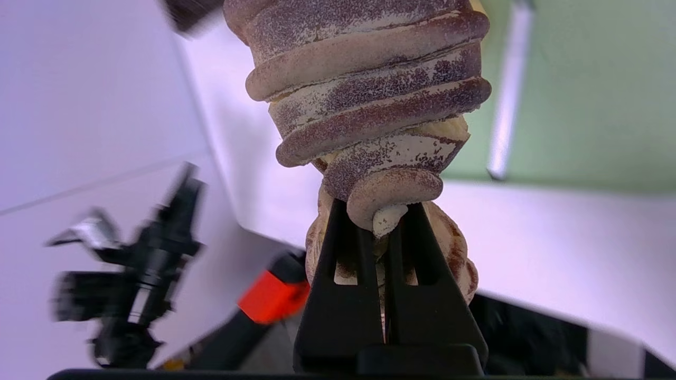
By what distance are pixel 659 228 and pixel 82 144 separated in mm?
814

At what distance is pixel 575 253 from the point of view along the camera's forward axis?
0.314 meters

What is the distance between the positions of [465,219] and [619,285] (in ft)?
0.476

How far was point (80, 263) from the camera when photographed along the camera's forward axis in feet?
2.150

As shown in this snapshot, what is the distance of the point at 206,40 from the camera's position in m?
0.654

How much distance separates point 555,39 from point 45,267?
2.708 feet

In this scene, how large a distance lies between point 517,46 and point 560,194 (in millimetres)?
135

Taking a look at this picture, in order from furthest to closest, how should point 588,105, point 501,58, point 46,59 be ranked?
point 46,59
point 501,58
point 588,105

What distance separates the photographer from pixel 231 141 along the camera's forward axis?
0.706 metres

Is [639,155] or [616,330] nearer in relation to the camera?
[639,155]

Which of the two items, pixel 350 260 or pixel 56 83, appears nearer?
pixel 350 260

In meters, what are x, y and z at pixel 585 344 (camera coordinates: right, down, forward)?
(0.318, 0.195, 0.443)

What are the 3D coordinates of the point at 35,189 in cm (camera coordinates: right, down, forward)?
(-52.7, -0.9, 58.7)

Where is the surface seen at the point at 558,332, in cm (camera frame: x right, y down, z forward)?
(30.9, 19.5, 48.4)

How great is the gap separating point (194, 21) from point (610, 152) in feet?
1.733

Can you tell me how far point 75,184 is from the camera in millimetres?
628

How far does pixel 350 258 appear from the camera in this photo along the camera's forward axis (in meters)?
0.106

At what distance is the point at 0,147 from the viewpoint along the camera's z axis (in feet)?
1.801

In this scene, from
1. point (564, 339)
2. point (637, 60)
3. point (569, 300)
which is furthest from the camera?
point (564, 339)

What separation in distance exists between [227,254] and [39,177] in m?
0.402

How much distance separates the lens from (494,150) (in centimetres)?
33.0

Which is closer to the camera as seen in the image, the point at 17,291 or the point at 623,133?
the point at 623,133

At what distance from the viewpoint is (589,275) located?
0.312 meters
